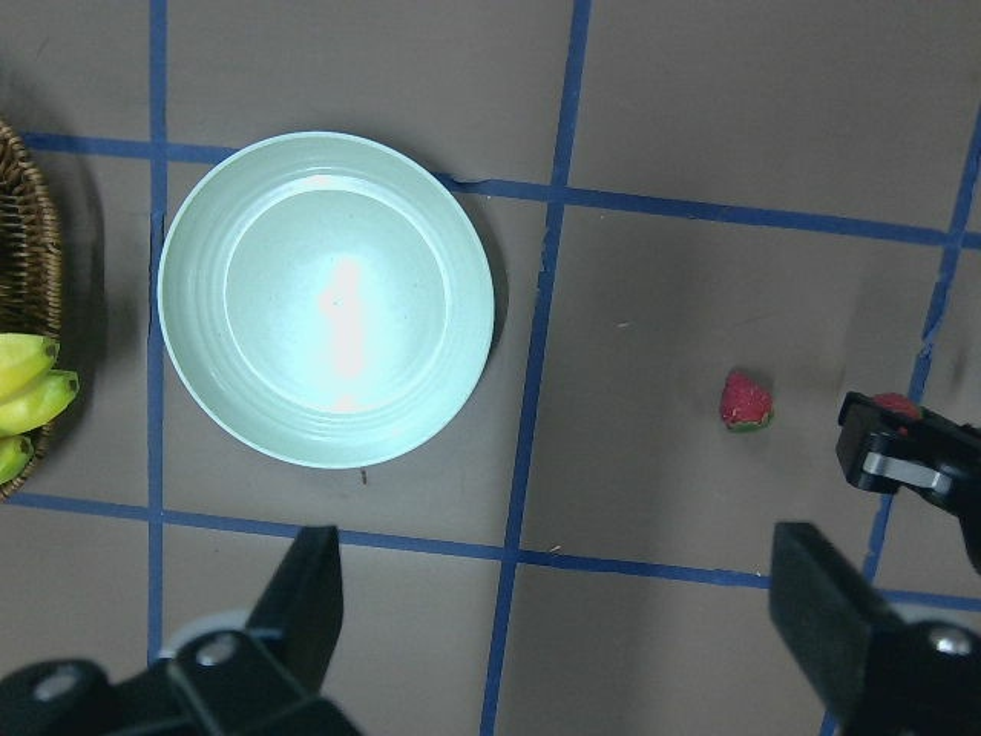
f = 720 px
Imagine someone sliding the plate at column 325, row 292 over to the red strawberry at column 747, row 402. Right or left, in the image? right
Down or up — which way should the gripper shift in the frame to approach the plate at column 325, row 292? up
